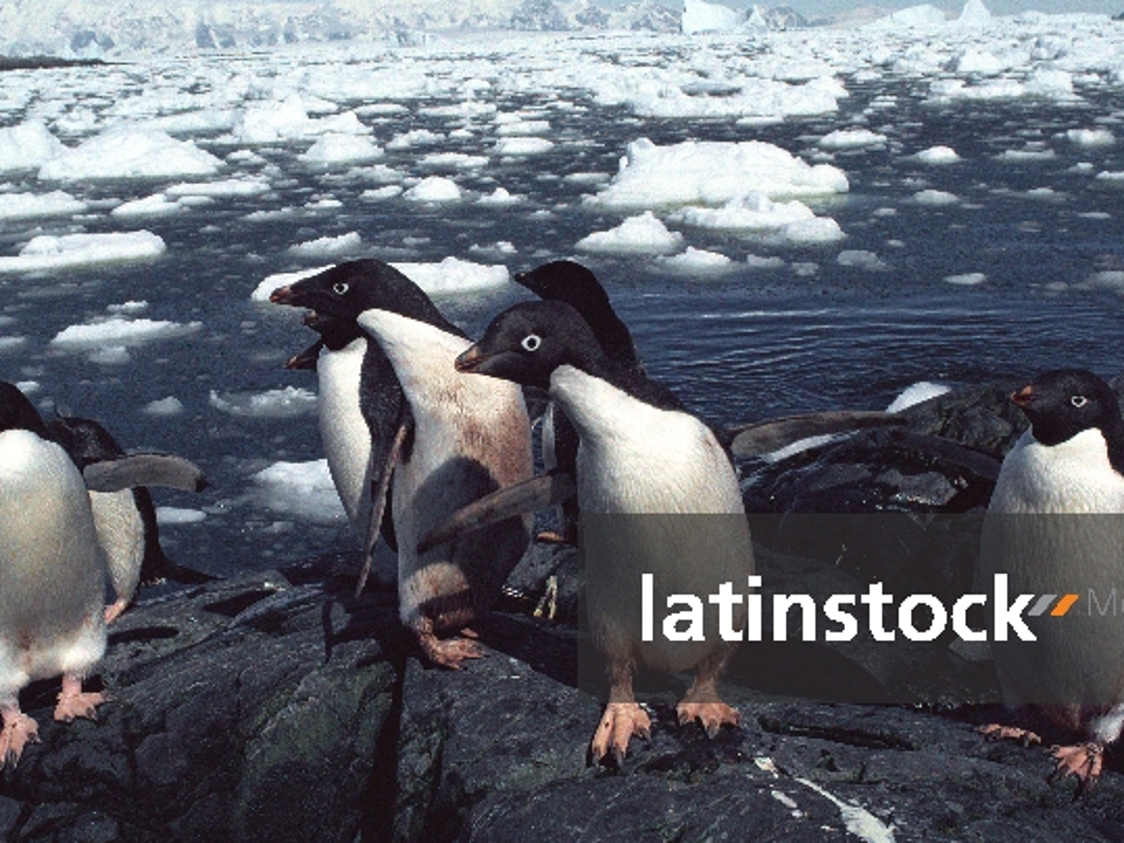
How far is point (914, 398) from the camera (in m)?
7.102
